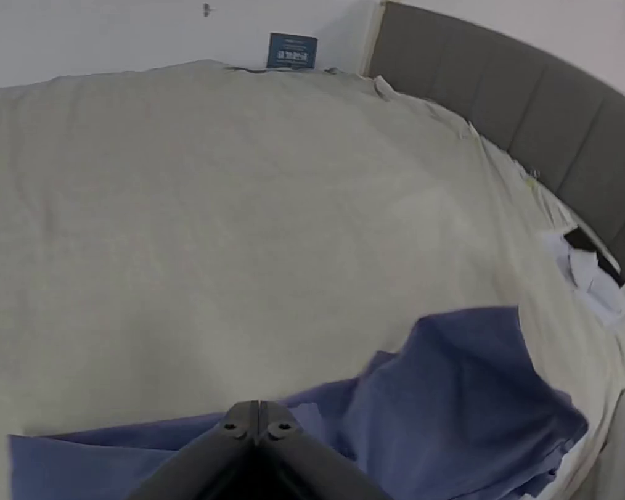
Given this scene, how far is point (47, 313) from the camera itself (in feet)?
0.773

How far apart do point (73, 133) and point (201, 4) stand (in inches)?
26.49

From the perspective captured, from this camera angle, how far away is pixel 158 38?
85.2 centimetres

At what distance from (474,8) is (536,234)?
4.413 ft

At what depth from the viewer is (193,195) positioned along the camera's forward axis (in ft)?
1.330

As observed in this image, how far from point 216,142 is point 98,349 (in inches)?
15.02

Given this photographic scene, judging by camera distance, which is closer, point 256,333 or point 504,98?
point 256,333

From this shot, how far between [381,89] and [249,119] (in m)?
0.532

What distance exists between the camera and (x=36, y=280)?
25.4cm

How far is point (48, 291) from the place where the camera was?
251 millimetres

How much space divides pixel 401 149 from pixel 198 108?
402 mm

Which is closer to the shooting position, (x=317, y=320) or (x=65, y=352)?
(x=65, y=352)

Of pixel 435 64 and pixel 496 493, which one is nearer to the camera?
pixel 496 493

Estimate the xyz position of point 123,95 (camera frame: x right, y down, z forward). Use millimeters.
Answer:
(-396, -338, 630)

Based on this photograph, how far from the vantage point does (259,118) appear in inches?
24.63

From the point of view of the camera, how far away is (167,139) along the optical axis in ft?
1.639

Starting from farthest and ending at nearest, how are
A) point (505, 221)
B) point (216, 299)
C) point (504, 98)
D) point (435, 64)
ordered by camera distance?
1. point (435, 64)
2. point (504, 98)
3. point (505, 221)
4. point (216, 299)

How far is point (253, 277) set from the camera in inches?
13.21

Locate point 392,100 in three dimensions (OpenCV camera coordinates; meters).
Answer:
(0.231, -0.412, 0.907)

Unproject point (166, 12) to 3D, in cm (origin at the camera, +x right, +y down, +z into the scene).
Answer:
(-40.2, -70.9, 81.2)

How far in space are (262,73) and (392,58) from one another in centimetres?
43.7

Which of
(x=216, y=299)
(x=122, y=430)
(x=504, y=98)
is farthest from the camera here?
(x=504, y=98)

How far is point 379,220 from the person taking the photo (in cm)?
46.1
